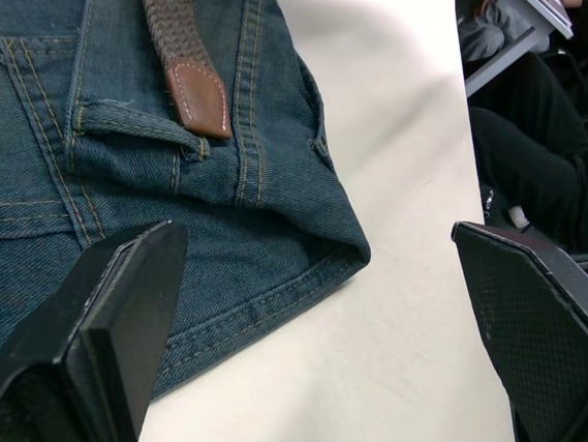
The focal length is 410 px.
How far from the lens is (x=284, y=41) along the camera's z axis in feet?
0.835

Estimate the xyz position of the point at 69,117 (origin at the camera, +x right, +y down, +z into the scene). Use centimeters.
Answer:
(-8.7, -4.0, 15.6)

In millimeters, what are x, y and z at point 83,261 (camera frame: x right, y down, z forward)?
(-36, 7, 70)

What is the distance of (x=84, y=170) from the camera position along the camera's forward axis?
6.16 inches

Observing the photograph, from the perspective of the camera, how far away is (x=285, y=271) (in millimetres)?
192

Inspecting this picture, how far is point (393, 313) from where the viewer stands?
22.7cm

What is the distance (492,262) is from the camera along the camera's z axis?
83 mm

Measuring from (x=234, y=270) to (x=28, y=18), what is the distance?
0.478 feet

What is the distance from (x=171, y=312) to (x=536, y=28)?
1.167 metres

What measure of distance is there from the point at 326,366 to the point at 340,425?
0.026m

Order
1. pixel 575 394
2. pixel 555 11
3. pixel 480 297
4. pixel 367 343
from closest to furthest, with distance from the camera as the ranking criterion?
pixel 575 394 → pixel 480 297 → pixel 367 343 → pixel 555 11

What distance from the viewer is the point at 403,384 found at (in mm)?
210

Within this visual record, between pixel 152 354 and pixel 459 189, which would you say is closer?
pixel 152 354

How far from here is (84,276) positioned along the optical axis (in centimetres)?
6.6

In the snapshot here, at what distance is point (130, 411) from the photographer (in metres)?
0.066

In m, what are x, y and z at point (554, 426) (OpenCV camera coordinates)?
(0.043, 0.034, 0.065)

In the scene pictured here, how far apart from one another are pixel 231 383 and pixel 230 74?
0.157 metres

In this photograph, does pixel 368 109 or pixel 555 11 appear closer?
pixel 368 109

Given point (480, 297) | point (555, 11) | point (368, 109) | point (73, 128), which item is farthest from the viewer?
point (555, 11)

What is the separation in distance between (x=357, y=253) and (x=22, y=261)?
0.486 ft

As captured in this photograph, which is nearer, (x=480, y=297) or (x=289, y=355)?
(x=480, y=297)

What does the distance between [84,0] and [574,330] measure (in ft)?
0.759

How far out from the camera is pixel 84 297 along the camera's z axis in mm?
62
